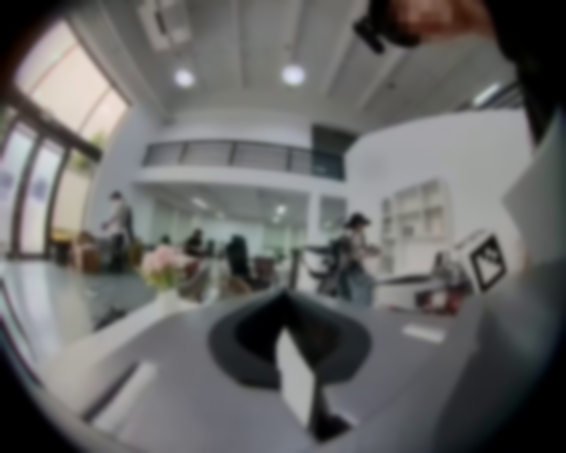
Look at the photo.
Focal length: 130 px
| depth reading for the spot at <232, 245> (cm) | 194 |
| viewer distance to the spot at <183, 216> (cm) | 549 |
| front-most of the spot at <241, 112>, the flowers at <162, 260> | flowers at <162, 260> |
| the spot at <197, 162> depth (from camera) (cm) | 310 |
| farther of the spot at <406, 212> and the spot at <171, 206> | spot at <171, 206> |
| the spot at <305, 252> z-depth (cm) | 216 |
